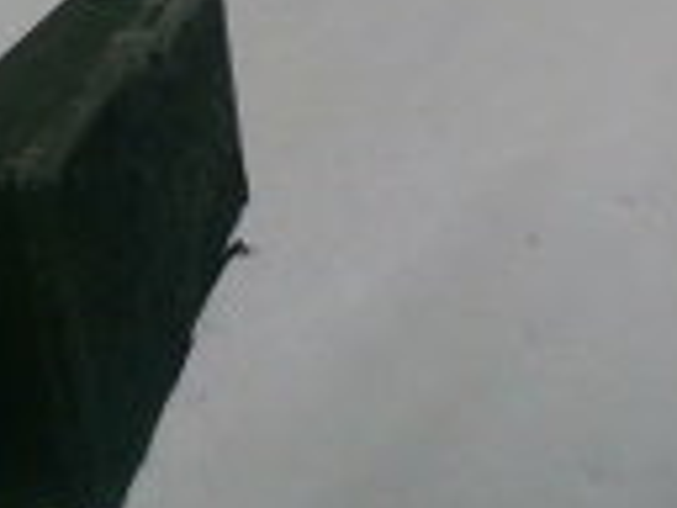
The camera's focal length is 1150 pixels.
measured depth of point x=330, y=119 = 20 cm.
camera range to point x=119, y=383 = 9 cm.
estimated depth of point x=478, y=29 = 19 cm.
front-most of point x=647, y=298, point x=50, y=341 = Point x=50, y=341.
point x=378, y=505 depth from viewpoint = 15 cm.
